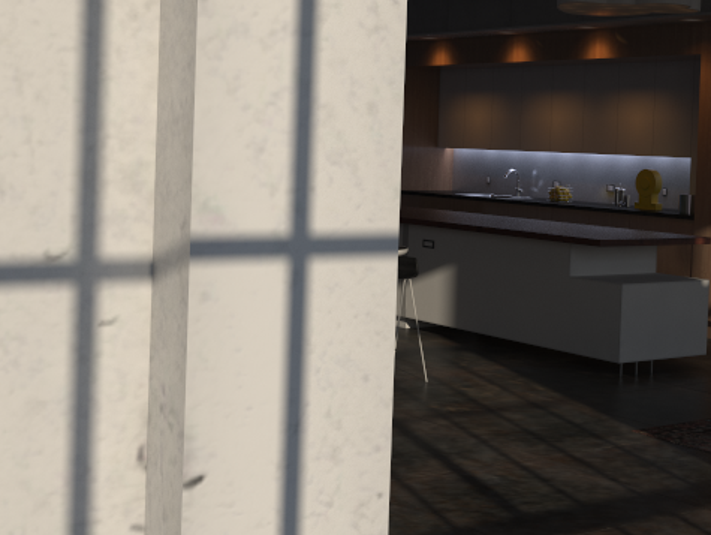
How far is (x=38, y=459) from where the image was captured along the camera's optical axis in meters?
2.16

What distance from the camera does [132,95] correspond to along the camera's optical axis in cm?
218

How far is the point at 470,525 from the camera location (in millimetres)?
5592

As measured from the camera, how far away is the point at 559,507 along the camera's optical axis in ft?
19.3

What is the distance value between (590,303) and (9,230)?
25.0 ft

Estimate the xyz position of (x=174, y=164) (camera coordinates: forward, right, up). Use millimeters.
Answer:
(2158, -291, 168)

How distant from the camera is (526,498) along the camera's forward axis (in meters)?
6.03

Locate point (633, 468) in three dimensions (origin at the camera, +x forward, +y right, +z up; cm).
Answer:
(662, 140, -100)

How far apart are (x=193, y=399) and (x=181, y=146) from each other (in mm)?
403

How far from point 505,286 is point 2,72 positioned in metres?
8.29

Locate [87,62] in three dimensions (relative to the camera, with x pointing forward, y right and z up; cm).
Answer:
(213, -43, 33)

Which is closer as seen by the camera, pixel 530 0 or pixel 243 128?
pixel 243 128

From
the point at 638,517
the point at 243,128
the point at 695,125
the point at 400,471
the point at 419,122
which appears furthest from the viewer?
the point at 419,122

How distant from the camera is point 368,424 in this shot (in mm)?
2341

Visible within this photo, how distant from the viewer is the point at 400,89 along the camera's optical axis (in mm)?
2310

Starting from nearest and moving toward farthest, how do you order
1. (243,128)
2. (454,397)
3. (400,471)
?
(243,128), (400,471), (454,397)

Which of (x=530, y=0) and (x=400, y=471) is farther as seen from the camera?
(x=530, y=0)

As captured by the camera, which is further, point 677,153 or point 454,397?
point 677,153

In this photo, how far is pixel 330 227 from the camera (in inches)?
88.8

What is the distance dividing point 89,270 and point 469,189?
43.0 feet

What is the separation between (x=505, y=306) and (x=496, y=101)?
4.67m

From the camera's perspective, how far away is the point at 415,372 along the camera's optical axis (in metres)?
9.23

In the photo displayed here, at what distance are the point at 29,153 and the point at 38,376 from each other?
1.16ft
